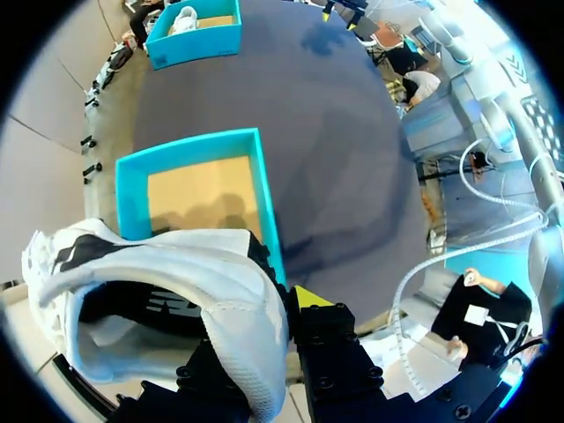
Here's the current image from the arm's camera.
How far does the camera sit from point 373,190? In mm, please. Return JSON.
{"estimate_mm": 542}

Compute the norm of the vector from point 266,112 to point 315,251. In mm, please. Return JSON.
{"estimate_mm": 411}

which is deeper point 433,153 or point 340,261
Return JSON.
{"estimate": "point 433,153"}

I'd like to know which is nearer the camera: point 357,148 or point 413,133. Return JSON.
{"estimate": "point 357,148"}

What's the z-distance of point 266,112 from the camera? In mm, please. Return JSON.
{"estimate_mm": 470}

What is the distance between the camera and point 315,251? In mm, please. Return JSON.
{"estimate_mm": 490}

